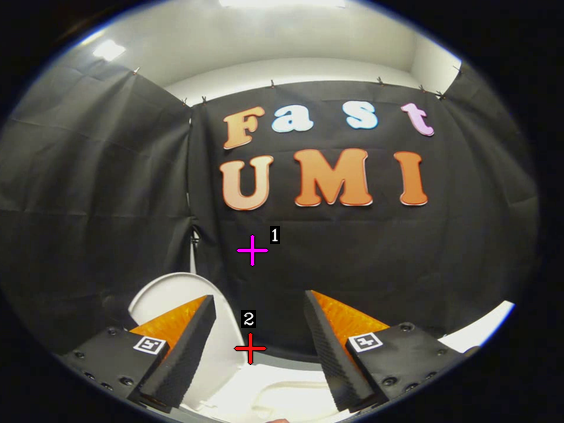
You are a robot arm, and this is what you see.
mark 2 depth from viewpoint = 105.3cm
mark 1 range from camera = 105.7cm
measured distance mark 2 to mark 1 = 89.2cm
